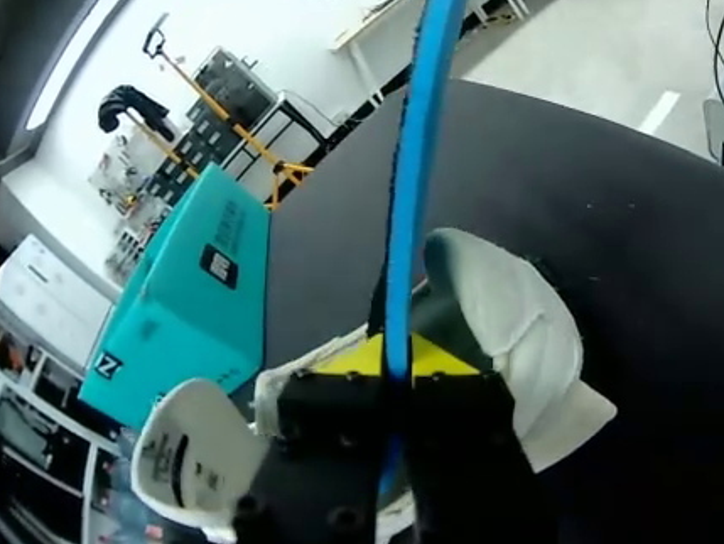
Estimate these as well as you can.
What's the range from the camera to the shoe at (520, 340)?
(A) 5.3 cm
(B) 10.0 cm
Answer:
B
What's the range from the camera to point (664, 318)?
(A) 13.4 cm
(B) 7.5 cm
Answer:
A
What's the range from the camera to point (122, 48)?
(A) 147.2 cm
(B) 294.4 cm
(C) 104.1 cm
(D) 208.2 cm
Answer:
D
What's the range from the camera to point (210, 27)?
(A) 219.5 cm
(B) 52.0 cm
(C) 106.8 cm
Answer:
A
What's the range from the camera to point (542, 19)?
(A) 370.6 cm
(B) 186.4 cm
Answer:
B
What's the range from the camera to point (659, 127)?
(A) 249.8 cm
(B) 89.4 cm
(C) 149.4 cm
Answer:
B
